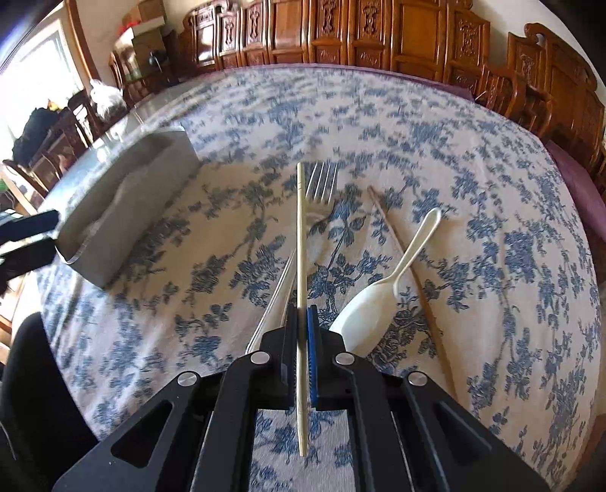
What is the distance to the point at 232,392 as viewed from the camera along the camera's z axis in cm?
6.1

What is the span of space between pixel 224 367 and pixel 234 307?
0.146ft

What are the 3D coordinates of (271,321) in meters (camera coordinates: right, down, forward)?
(-0.021, 0.045, 0.155)

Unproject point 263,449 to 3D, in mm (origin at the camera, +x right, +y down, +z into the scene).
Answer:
(-24, 122, 108)

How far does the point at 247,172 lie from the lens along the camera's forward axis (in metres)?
0.246

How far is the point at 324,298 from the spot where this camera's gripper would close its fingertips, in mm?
34

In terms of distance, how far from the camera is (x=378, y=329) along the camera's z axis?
131 millimetres

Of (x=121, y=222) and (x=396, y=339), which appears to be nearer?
(x=396, y=339)

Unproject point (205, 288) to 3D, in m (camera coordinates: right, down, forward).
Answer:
(-0.077, 0.026, 0.174)

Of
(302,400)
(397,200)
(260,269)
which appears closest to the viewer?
(302,400)

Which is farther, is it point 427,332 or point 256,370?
point 427,332

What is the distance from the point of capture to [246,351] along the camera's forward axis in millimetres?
145

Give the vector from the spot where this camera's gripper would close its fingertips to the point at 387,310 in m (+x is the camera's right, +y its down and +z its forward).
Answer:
(0.052, -0.003, 0.005)

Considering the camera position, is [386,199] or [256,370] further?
[386,199]

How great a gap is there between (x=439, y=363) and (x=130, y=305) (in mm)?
258

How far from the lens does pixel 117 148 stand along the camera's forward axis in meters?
0.402

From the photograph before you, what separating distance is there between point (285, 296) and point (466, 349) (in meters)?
0.139

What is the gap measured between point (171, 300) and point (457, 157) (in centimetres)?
35.7

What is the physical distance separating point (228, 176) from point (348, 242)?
158 millimetres

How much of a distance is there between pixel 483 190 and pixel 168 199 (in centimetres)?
36.6

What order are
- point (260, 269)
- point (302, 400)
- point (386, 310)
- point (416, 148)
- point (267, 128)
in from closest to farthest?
point (302, 400), point (386, 310), point (260, 269), point (416, 148), point (267, 128)

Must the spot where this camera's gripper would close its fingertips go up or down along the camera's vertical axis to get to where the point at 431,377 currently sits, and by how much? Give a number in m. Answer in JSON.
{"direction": "down", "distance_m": 0.043}

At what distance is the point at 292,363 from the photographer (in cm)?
8.0

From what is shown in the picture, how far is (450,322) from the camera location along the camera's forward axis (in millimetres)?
137

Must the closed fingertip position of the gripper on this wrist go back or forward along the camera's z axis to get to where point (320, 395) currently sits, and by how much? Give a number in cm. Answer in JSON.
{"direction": "back", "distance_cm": 6.3}

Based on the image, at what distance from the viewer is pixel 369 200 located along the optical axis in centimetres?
20.4

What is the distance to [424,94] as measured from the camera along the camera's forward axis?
0.362 m
